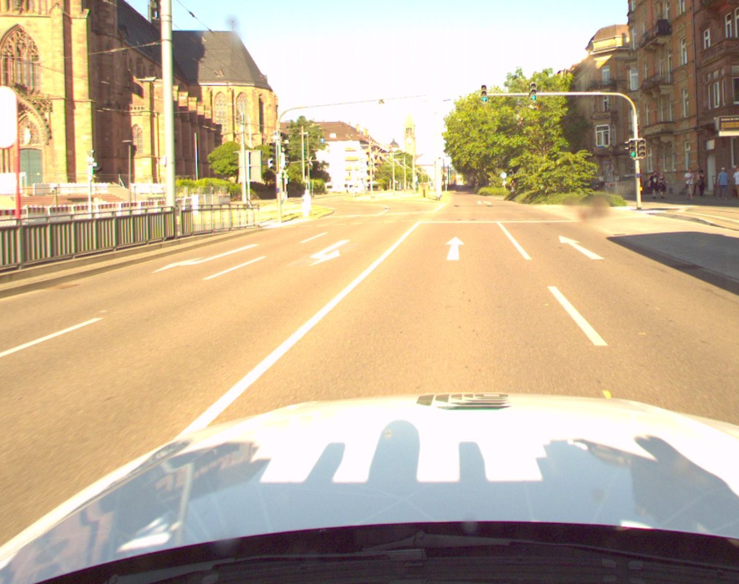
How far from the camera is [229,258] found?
13995mm

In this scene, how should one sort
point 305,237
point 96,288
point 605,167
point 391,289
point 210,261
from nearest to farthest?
1. point 391,289
2. point 96,288
3. point 210,261
4. point 305,237
5. point 605,167

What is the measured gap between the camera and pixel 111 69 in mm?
69673

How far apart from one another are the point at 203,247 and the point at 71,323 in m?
9.51

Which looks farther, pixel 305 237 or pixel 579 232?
pixel 305 237

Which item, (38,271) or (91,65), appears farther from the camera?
(91,65)

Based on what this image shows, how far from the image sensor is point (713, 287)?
7530 mm

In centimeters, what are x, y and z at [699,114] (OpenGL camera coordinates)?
(2186, 1121, -3282)

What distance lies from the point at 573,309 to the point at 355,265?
5.26 metres

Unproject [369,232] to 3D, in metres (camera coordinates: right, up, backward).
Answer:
(0.09, 1.90, -18.11)

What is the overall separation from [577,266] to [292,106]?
19.4 meters

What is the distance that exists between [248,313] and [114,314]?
2000 mm

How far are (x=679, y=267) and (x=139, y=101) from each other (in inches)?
3000

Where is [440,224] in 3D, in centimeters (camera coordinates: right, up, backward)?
(266, 242, -2012)

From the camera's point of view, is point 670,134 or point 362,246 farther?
point 670,134

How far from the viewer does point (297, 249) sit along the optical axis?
14686mm

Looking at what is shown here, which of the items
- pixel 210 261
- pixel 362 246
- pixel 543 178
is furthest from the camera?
pixel 543 178

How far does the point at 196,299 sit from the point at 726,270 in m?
8.43

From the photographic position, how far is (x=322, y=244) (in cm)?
1564

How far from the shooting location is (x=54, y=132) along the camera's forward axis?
61905 mm

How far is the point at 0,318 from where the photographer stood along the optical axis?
868cm

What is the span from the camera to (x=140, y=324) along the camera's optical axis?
7.42 meters

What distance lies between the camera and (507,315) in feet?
21.4
